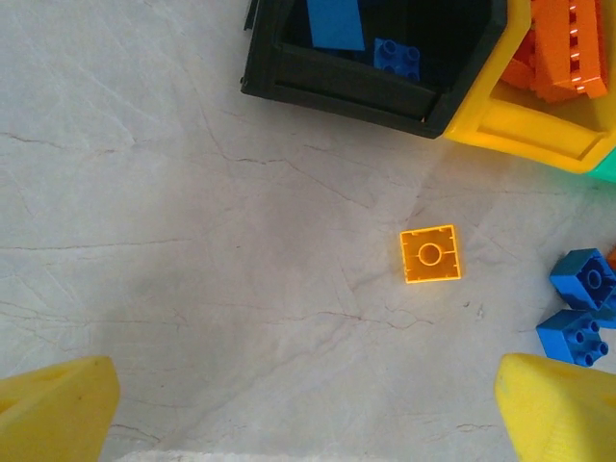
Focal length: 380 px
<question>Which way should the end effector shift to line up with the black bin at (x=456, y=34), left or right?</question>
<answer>right</answer>
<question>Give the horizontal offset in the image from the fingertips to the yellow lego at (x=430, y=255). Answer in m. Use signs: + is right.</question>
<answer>0.076</answer>
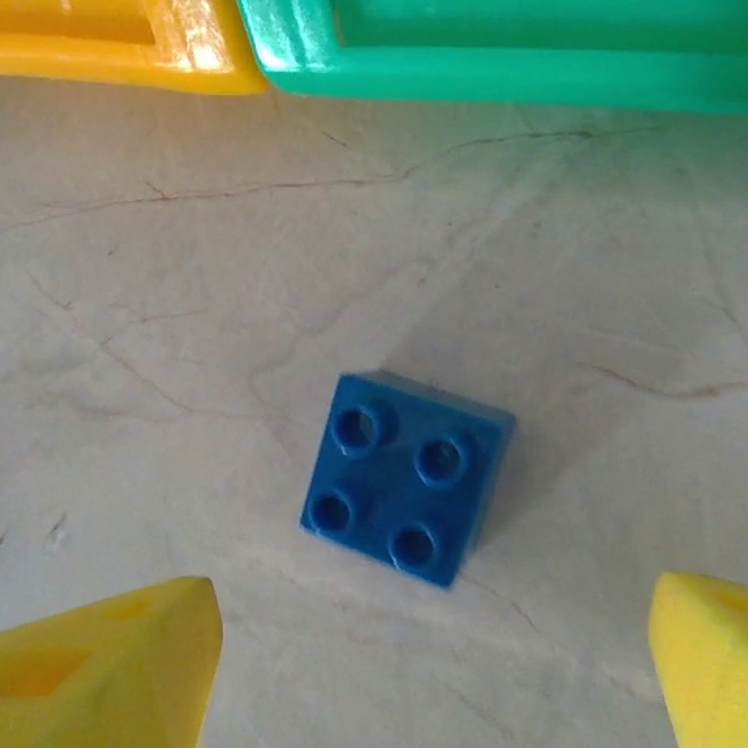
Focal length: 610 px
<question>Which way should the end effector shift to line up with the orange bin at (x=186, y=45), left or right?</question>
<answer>left</answer>
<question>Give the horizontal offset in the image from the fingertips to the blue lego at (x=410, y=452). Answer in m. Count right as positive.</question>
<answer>-0.004</answer>
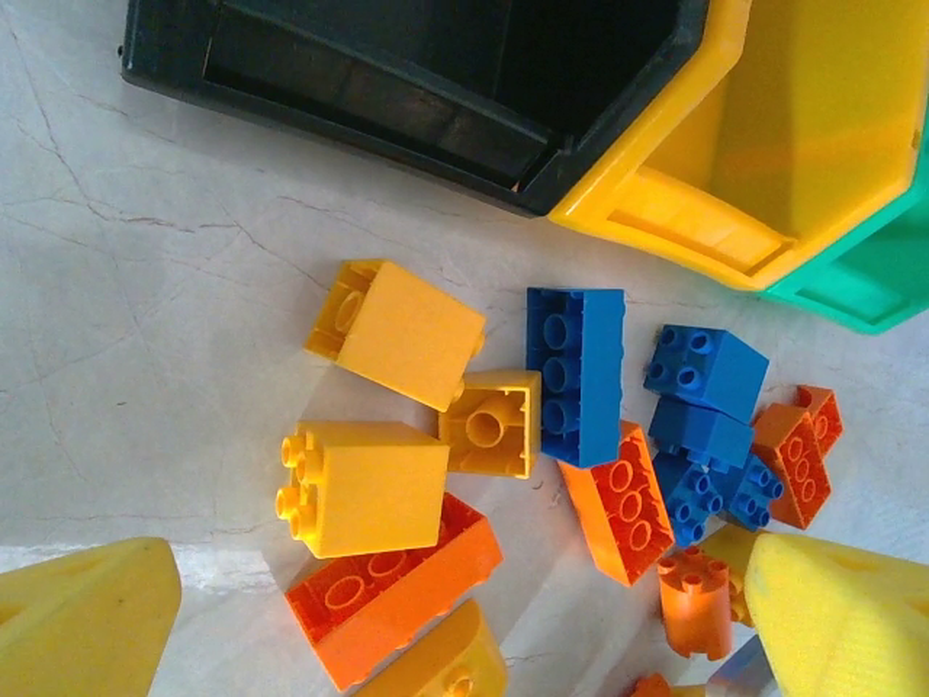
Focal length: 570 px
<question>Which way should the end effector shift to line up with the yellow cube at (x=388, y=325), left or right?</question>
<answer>left</answer>
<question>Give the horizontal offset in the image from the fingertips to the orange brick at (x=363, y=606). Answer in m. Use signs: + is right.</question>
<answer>-0.029</answer>
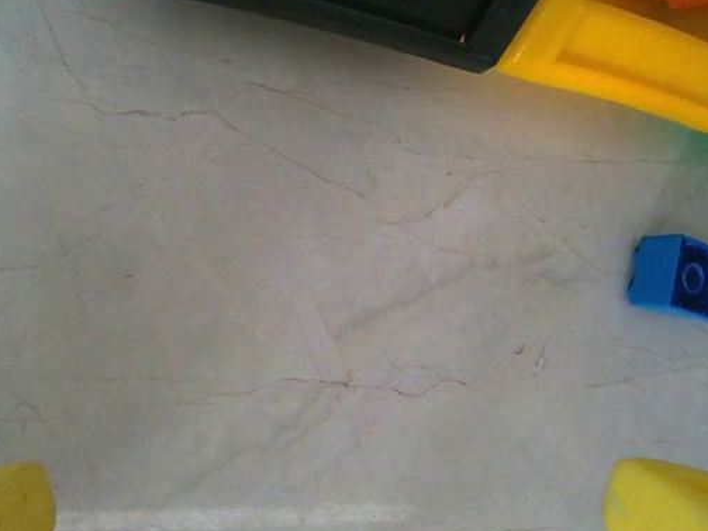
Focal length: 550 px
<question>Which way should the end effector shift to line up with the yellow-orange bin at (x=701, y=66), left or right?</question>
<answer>right</answer>
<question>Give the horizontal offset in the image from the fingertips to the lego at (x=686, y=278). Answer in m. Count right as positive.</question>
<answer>0.158</answer>
